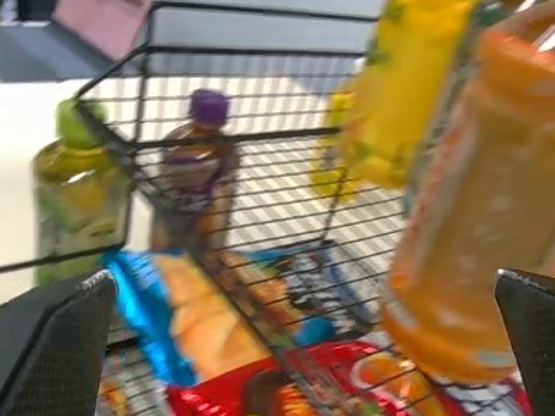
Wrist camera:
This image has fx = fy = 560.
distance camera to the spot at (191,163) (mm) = 390
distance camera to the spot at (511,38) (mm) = 168
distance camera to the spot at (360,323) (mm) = 347
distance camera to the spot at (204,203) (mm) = 406
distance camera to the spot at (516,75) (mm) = 162
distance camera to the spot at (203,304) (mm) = 311
